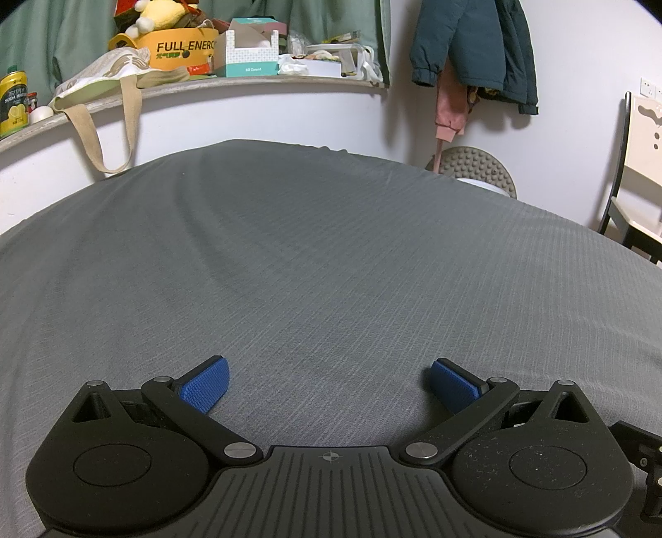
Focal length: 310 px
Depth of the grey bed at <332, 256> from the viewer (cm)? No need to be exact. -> Looks like 24 cm.
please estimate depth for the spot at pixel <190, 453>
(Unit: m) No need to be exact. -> It's 0.06 m away.
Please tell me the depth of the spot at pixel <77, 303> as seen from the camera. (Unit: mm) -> Looks like 188 mm.
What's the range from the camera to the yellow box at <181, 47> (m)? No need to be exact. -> 0.66 m from the camera.
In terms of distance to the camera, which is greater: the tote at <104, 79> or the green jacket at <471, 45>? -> the green jacket
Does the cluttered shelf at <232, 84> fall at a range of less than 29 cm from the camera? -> no
